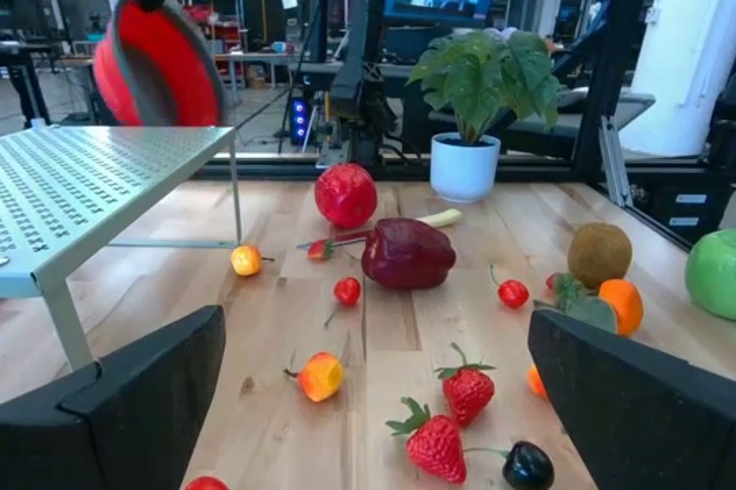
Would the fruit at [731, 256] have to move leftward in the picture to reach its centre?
yes
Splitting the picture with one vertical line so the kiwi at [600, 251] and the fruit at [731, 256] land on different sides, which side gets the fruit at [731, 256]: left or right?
right
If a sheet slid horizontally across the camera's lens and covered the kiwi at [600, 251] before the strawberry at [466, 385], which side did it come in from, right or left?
right
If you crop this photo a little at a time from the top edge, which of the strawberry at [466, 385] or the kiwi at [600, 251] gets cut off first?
the kiwi
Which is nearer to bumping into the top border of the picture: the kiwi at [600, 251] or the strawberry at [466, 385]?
the kiwi
